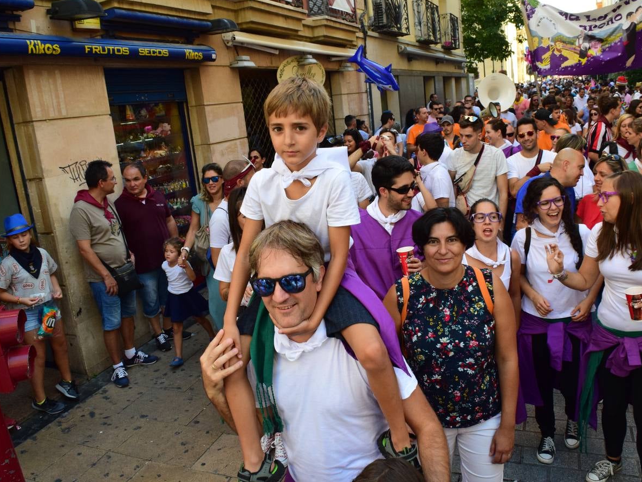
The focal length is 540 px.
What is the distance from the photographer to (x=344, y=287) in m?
2.11

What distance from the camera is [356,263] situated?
11.7ft

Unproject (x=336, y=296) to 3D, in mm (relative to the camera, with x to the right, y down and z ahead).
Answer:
(58, 211, 2072)

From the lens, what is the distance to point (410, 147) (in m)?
8.69

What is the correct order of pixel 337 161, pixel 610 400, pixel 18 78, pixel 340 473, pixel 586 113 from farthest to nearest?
pixel 586 113, pixel 18 78, pixel 610 400, pixel 337 161, pixel 340 473

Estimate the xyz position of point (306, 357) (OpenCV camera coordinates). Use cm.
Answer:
(-5, 43, 199)

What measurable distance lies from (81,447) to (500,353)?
3.52m

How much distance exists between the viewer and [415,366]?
8.74 feet

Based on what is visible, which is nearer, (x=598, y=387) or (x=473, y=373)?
(x=473, y=373)

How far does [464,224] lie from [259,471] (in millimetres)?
1520

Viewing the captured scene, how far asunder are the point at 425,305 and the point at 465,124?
11.5ft

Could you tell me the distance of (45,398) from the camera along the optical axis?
500 centimetres

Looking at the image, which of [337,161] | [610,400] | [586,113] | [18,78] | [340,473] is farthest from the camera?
[586,113]

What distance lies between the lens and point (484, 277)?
8.55ft

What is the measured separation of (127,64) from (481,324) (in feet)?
17.5

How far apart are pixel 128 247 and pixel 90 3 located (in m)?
2.45

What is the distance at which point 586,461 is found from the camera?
11.8 feet

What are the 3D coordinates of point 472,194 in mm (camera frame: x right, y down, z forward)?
(1587, -483, 5656)

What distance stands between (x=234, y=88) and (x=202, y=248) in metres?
3.99

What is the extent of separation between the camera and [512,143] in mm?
7237

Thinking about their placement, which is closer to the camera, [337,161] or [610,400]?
[337,161]

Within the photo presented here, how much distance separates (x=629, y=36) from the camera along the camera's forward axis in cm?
1064

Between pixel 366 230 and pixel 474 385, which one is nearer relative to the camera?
pixel 474 385
